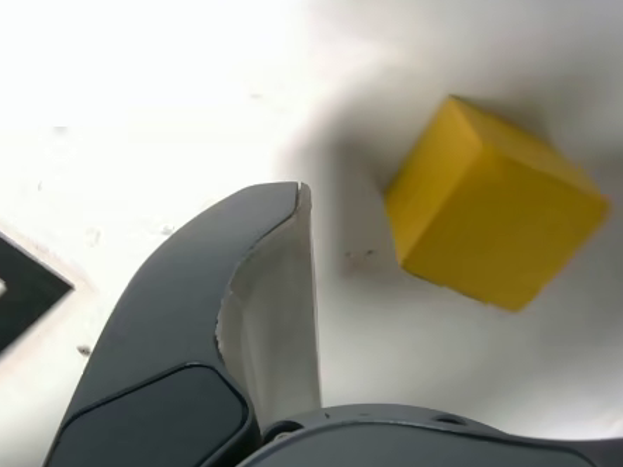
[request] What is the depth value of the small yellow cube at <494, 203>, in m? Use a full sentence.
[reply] In camera coordinates, the small yellow cube at <494, 203> has a depth of 0.138 metres.
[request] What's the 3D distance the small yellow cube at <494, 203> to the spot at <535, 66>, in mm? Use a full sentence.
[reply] The distance of the small yellow cube at <494, 203> from the spot at <535, 66> is about 50 millimetres.
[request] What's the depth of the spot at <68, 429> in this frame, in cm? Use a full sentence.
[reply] The depth of the spot at <68, 429> is 6.8 centimetres.
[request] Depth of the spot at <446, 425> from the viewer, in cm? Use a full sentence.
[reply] Seen from the camera, the spot at <446, 425> lies at a depth of 6.0 centimetres.
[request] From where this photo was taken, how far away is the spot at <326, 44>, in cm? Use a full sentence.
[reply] The spot at <326, 44> has a depth from the camera of 15.6 centimetres.
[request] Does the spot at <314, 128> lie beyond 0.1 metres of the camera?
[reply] Yes.
